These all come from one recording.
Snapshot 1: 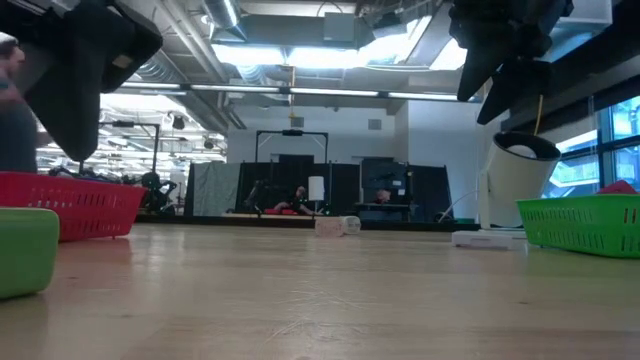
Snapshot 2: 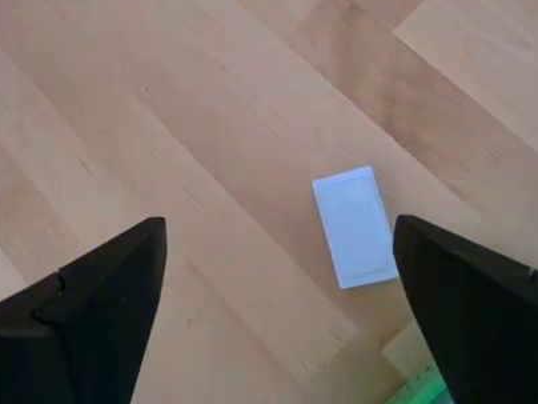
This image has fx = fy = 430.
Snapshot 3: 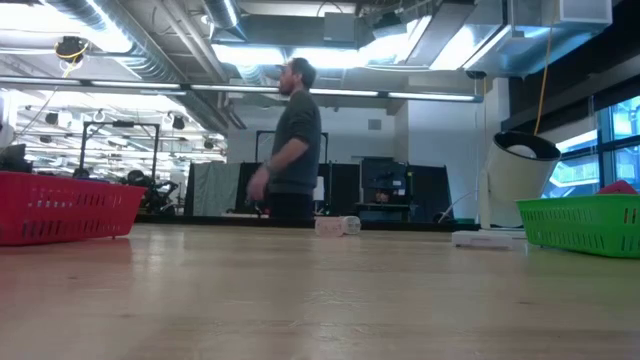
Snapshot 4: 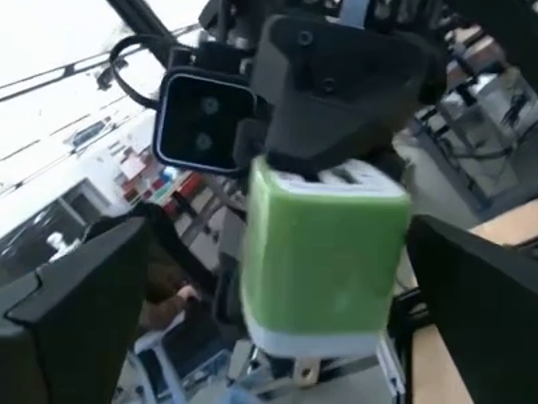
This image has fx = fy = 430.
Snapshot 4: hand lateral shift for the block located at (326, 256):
right: 0.9 cm
